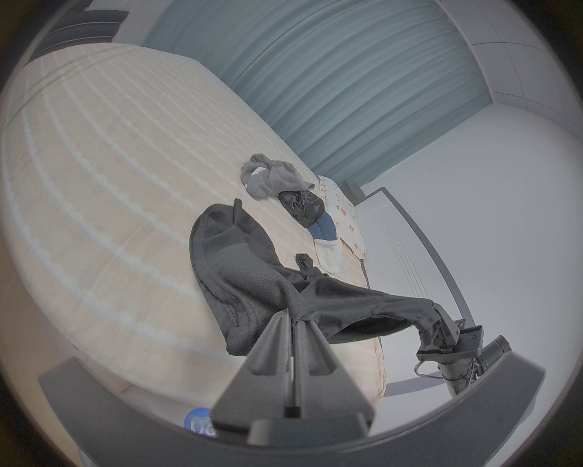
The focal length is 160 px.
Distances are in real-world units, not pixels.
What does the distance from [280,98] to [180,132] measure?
131.2cm

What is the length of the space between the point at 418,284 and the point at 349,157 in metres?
1.37

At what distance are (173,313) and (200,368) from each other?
0.09 m

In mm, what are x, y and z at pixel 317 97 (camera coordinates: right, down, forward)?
(243, -1241, 1157)

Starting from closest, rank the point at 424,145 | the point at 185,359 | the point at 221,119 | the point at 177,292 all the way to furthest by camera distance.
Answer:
1. the point at 185,359
2. the point at 177,292
3. the point at 221,119
4. the point at 424,145

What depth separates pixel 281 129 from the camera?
1384mm

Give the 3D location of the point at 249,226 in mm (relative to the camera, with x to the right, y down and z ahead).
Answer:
(-94, -15, 351)

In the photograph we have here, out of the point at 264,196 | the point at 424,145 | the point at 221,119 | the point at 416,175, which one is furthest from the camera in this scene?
the point at 424,145

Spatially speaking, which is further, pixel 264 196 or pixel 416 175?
pixel 416 175

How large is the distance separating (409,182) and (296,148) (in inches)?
44.26

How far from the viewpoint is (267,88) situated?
44.68 inches

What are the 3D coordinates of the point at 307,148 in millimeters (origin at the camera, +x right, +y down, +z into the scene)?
(172, -862, 1491)

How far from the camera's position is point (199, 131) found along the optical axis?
40.0 cm

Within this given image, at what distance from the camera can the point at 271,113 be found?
1.29 m

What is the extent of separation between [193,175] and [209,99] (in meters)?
0.58

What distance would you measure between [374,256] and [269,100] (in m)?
1.61

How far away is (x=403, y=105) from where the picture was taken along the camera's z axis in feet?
3.45

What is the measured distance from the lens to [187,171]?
30.8cm

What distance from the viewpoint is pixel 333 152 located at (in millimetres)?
1488

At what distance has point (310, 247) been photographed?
1.923 ft

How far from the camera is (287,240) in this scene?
1.593ft

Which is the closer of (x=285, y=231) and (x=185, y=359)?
(x=185, y=359)

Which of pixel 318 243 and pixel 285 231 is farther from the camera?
pixel 318 243
